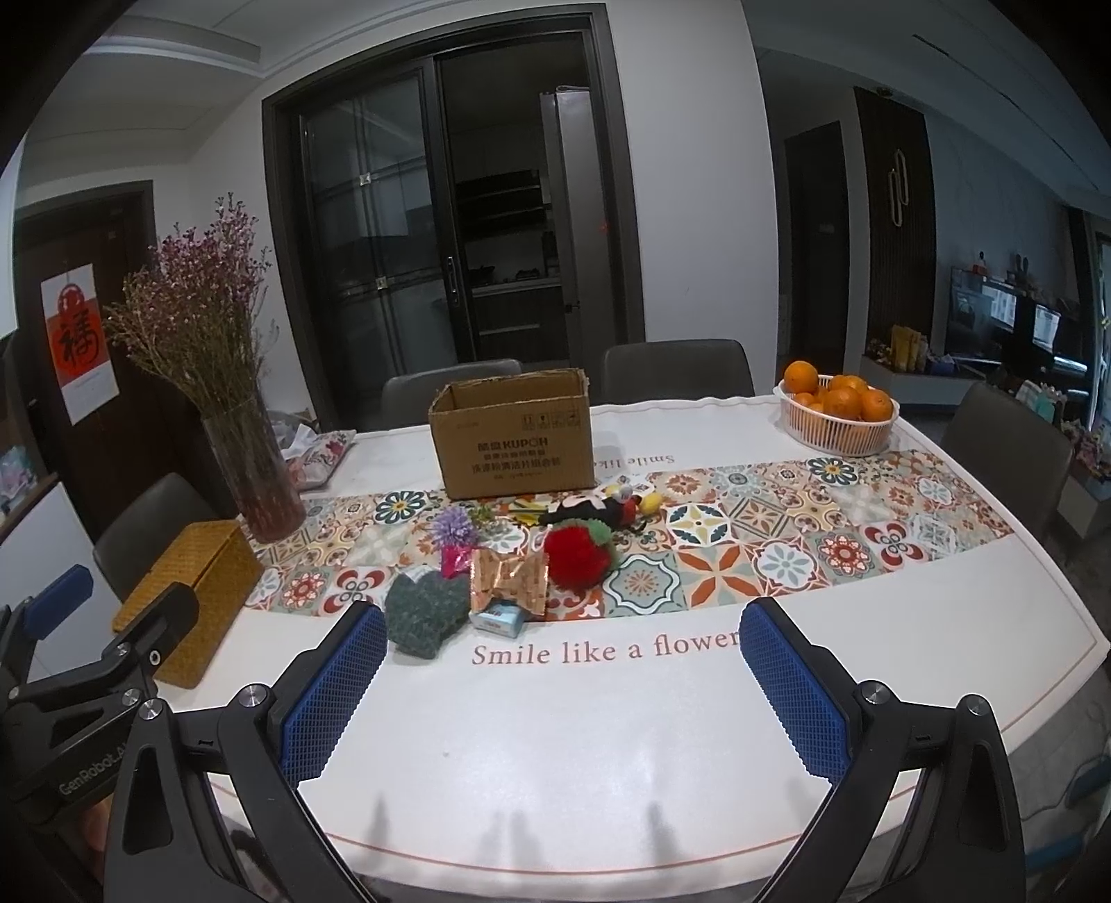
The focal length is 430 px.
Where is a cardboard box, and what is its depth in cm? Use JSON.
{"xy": [503, 434], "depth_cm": 60.0}
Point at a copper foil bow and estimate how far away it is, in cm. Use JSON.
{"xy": [511, 578], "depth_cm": 42.4}
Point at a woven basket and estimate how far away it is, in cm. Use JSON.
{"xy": [839, 437], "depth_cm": 63.6}
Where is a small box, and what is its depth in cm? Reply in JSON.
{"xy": [210, 556], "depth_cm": 44.0}
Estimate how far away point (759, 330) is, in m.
1.595
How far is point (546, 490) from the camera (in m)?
0.655
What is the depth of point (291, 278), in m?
1.488
